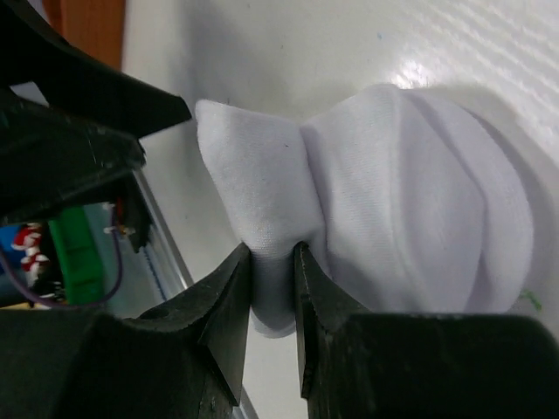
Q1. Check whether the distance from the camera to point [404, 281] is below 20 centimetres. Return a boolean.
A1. true

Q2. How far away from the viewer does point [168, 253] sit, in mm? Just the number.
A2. 326

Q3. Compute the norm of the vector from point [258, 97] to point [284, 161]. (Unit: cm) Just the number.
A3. 5.8

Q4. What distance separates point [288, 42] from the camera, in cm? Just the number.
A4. 14.5

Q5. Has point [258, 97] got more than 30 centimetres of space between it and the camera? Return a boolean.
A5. false

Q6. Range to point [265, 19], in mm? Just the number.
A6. 153

